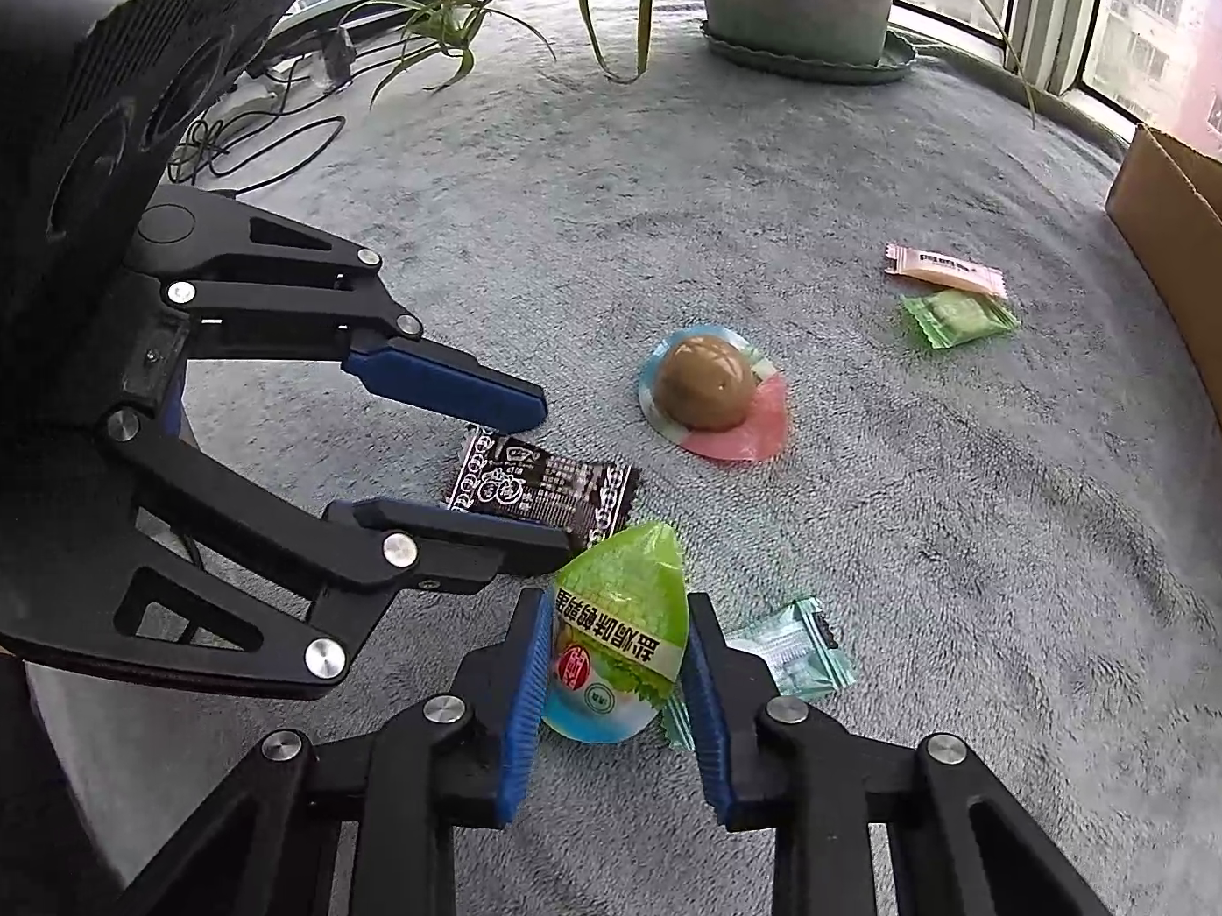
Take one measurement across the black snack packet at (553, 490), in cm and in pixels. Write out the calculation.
Real span ≈ 4.9 cm
Endpoints: (461, 459), (628, 516)
Span in the image = √((628 − 461)² + (516 − 459)²) = 176 px
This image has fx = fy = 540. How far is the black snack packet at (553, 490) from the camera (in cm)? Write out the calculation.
Depth = focal length × real span / span in the image = 540 × 4.9 / 176 = 15.0 cm
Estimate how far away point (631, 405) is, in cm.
16.0
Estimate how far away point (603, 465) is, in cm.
14.6
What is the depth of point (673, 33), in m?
0.31
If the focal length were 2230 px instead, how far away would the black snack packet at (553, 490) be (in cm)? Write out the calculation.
Depth = focal length × real span / span in the image = 2230 × 4.9 / 176 = 62.1 cm
